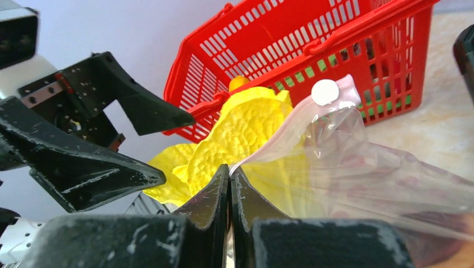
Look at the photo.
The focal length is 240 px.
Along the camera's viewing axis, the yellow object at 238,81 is 65.3 centimetres out.
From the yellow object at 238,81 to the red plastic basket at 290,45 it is 16.1 centimetres.
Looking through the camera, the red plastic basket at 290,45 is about 61.1 centimetres away.
